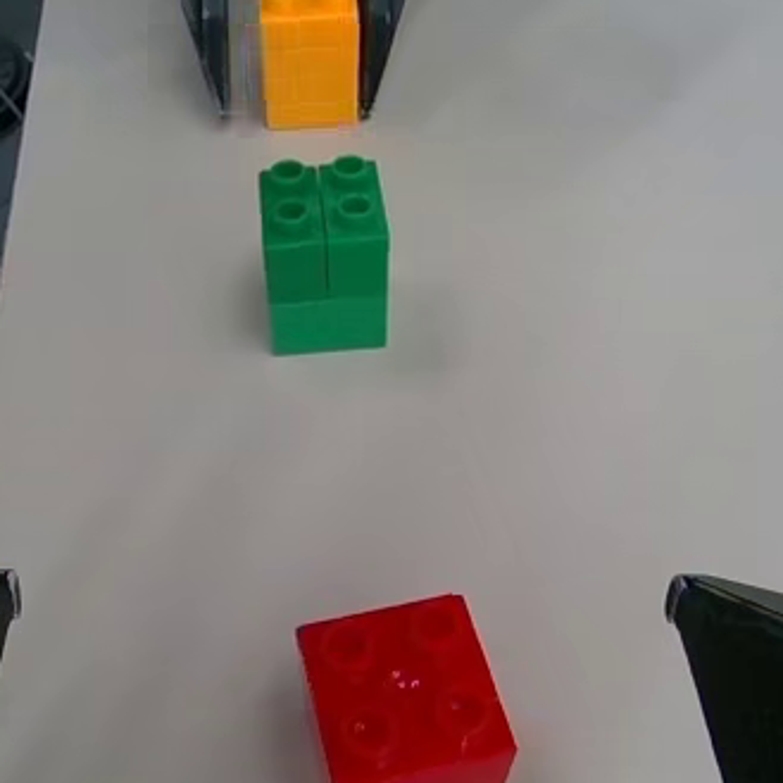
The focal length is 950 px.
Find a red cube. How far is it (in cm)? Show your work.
Location: (410, 722)
Edge pixels: (319, 739), (501, 701)
Apparent size = √((501 - 319)² + (739 - 701)²) = 186 px
Physical size ≈ 2.9 cm
Distance from the camera = focal length × physical size / apparent size = 950 × 2.9 / 186 = 14.8 cm
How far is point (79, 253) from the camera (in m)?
0.281
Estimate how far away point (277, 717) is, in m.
0.189
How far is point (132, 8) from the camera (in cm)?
36.8
